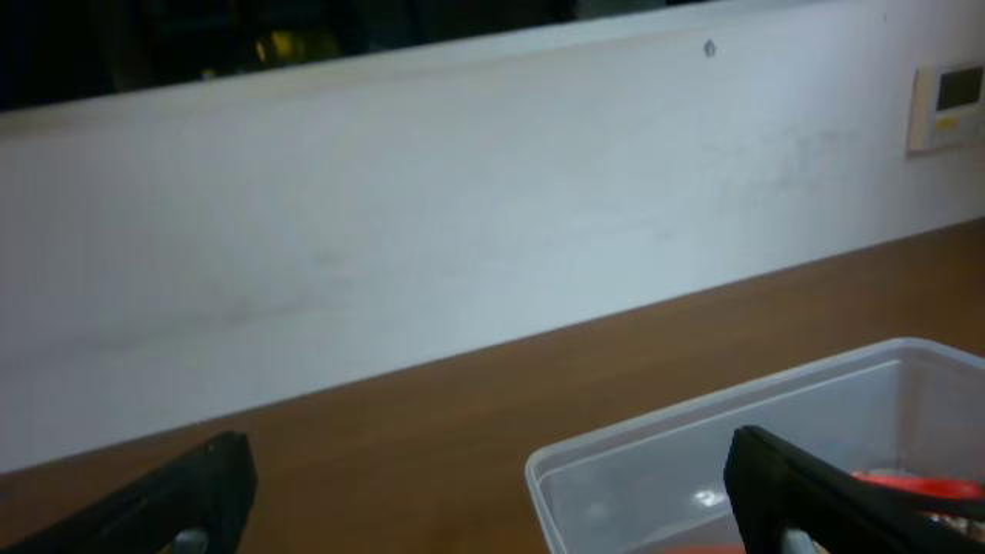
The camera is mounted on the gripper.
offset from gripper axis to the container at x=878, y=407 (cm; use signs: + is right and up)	(+29.1, -18.1)
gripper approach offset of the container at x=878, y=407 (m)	0.224
